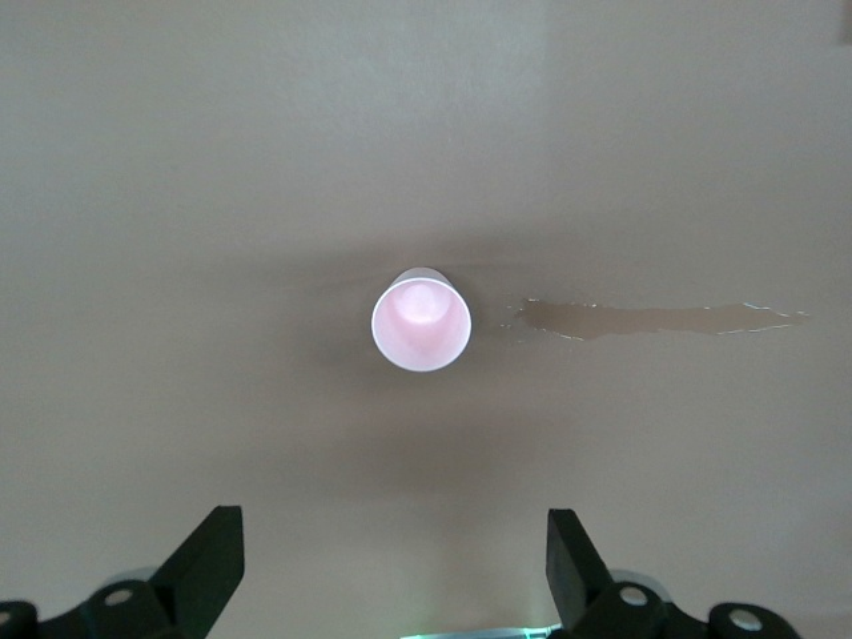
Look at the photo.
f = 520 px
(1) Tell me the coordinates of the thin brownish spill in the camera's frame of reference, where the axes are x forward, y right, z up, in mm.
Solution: (485, 131, 5)
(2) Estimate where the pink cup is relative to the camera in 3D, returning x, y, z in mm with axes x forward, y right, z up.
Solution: (473, -8, 8)
